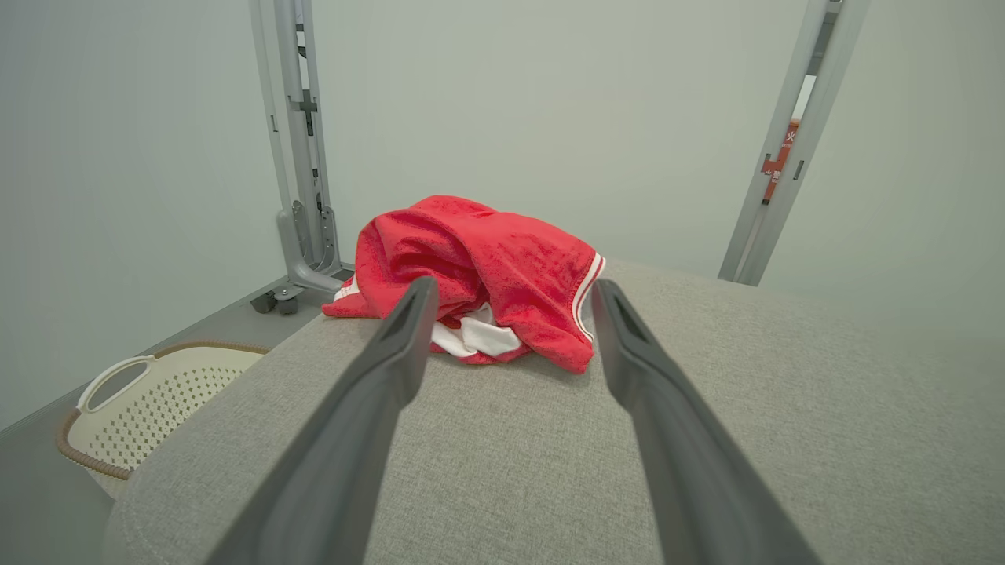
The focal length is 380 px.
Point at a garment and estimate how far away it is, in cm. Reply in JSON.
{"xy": [486, 274], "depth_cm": 28.5}
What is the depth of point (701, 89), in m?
0.684
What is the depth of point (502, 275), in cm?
29.0
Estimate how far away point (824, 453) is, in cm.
25.1
